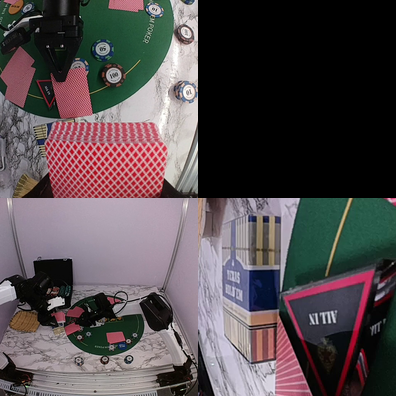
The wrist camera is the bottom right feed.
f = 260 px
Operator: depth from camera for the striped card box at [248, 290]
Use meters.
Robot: 0.150
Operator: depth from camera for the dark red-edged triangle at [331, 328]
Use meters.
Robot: 0.097
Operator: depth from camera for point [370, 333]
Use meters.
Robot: 0.087
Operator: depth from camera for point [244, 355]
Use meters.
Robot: 0.165
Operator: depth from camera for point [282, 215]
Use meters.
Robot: 0.150
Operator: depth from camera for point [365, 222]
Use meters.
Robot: 0.091
